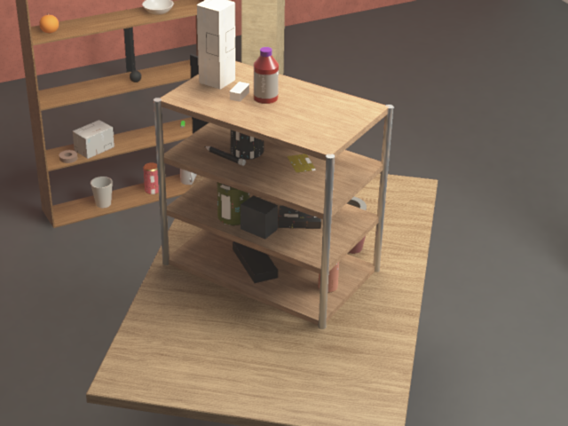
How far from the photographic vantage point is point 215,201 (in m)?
2.909

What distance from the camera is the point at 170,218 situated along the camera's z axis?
14.366 feet

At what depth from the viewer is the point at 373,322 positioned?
2.770m

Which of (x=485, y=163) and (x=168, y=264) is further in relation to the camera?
(x=485, y=163)

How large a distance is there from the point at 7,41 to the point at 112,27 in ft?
4.894

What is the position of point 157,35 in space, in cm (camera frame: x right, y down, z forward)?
(-67.6, -94.7, 568.5)

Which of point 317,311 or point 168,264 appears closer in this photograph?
point 317,311

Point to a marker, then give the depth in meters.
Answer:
[226, 155], 2.762 meters

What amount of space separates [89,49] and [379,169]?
313.8 centimetres

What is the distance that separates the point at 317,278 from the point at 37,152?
1.748 metres

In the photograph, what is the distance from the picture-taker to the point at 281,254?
270.7cm

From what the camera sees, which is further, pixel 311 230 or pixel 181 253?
pixel 181 253

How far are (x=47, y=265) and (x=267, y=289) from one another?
1.513 meters

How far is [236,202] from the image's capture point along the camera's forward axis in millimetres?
2764

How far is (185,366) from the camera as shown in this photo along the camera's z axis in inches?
102.87

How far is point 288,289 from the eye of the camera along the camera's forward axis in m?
2.853

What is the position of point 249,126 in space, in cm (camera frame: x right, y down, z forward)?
(-8.3, -21.0, 258.2)

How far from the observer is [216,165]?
2.746 metres
